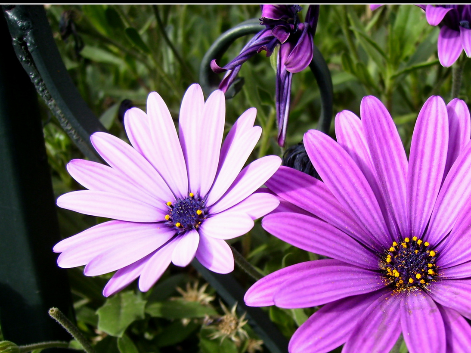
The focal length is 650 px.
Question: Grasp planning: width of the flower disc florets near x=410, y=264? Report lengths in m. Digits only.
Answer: 0.012

